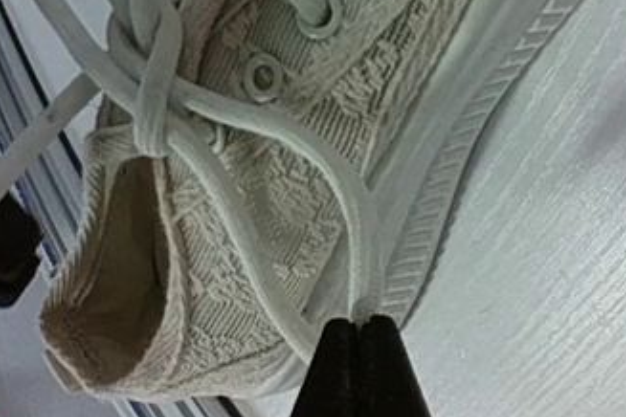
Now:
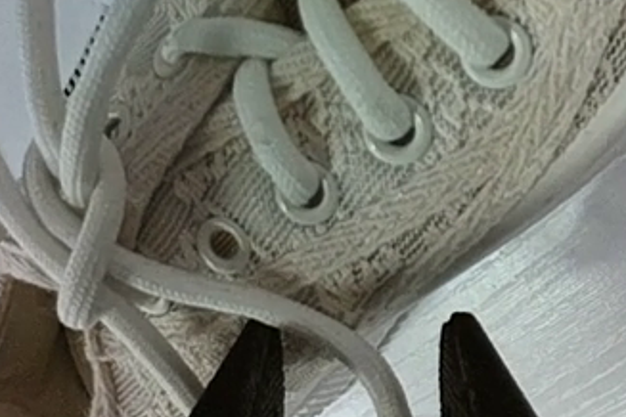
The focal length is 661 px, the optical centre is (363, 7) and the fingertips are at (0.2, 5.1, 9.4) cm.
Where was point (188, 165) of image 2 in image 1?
[231, 16]
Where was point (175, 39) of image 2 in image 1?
out of view
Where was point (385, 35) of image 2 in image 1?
out of view
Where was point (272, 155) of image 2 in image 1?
out of view
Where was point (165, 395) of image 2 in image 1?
[227, 242]
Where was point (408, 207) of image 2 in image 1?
out of view
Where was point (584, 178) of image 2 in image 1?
out of view
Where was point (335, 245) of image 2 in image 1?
[344, 49]
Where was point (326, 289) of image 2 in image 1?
[344, 94]
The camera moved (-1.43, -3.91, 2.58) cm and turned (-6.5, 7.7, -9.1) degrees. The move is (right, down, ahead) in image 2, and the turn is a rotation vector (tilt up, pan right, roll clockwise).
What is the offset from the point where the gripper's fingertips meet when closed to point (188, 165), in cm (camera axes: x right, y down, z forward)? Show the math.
Match in image 1: (231, 16)
Lens distortion: small
Without the rotation = (231, 16) rotated by (6.5, -7.7, 9.1) degrees = (141, -89)
Disparity in y = -89 - 165 = -254 px
Pixels from centre = -89 - 7 = -96 px
Depth = (focal length * move down - pixels from centre * move ahead) / disparity = (661 * (-3.91) - (-96) * 2.58) / (-254) = (-2584.51 - (-247.68)) / (-254) = -2336.83 / (-254) = 9.2 cm
Right of the camera = (x - centre x) * depth / focal length = (188 - 363) * 9.2 / 661 = -2.4 cm
Down from the camera = (y - centre y) * depth / focal length = (165 - 7) * 9.2 / 661 = 2.2 cm
Offset = (right, down, depth) - fingertips = (-2.4, 2.2, 9.2) - (0.2, 5.1, 9.4) = (-2.6, -2.9, -0.2) cm
Is that point where the fingertips would close? no
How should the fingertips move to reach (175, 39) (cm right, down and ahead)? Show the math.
Match in image 1: out of view, so can't triangulate
Depth ≈ 9.1 cm
Right of the camera = (x - centre x) * depth / focal length = (175 - 363) * 9.1 / 661 = -2.6 cm
Down from the camera = (y - centre y) * depth / focal length = (39 - 7) * 9.1 / 661 = 0.4 cm
Offset = (right, down, depth) - fingertips = (-2.6, 0.4, 9.1) - (0.2, 5.1, 9.4) = (-2.8, -4.7, -0.3) cm
Is that point where the fingertips would close? no
